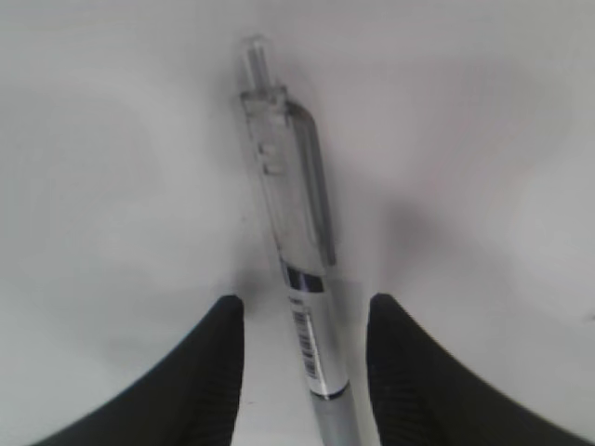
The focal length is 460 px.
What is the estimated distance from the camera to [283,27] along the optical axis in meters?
0.103

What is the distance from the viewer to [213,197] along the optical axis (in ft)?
0.374

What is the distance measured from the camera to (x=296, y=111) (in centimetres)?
10.4

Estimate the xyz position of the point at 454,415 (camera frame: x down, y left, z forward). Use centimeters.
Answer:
(3.1, -2.3, 6.8)

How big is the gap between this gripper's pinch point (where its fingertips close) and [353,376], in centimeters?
2.7

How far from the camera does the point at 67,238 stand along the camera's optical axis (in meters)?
0.114

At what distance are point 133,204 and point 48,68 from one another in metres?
0.035

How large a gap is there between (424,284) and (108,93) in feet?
0.309

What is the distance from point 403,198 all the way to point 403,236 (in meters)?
0.011

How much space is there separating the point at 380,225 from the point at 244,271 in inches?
1.50

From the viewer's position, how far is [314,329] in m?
0.120

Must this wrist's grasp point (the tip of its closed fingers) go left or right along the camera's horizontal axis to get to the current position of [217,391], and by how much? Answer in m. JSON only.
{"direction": "left", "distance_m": 0.018}

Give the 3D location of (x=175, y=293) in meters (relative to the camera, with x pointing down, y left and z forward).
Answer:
(0.023, 0.033, 0.122)

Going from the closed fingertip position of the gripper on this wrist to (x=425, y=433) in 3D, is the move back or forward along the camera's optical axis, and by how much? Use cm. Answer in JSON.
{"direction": "back", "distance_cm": 4.7}

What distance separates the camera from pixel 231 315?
0.342 feet

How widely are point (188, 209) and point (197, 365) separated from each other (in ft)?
0.139

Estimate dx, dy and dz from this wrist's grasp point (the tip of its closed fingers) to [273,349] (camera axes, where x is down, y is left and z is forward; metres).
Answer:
(0.009, 0.009, 0.009)

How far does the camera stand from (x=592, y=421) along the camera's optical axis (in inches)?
5.86

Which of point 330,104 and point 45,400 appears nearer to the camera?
point 330,104

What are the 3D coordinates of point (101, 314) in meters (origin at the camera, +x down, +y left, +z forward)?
(0.028, 0.052, 0.122)

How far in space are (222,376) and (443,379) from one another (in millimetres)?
43

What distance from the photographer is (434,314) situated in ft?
0.429

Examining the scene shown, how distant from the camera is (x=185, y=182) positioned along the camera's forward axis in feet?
0.368
